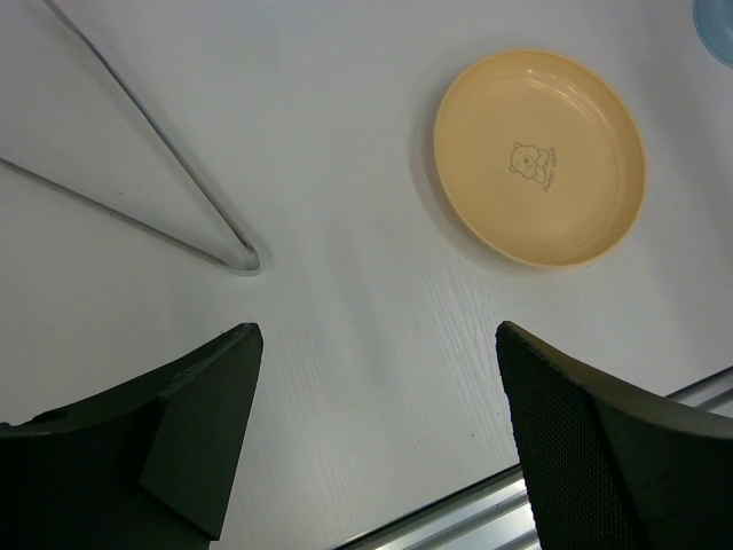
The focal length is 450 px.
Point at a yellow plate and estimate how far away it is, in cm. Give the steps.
Location: (541, 160)
Edge pixels: (489, 57), (590, 259)
Size in the image = √((590 - 489)² + (259 - 57)²) = 226 px
Real size ≈ 19.7 cm
Distance = focal length × real size / size in the image = 450 × 19.7 / 226 = 39.2 cm
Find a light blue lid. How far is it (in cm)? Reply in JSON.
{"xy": [714, 39], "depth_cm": 46.1}
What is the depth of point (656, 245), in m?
0.416
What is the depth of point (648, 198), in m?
0.423
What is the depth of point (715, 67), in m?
0.464
